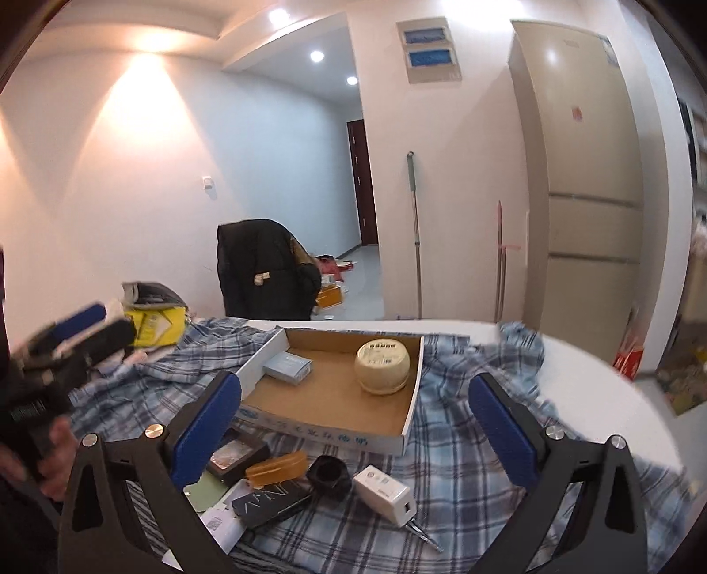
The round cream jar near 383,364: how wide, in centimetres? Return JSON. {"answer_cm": 7.3}
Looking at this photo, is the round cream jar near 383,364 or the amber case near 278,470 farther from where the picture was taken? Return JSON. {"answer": "round cream jar"}
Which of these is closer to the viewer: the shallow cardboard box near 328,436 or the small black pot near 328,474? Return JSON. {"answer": "small black pot"}
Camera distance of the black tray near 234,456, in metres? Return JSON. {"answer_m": 0.249}
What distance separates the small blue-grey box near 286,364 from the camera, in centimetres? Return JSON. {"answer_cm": 39.4}
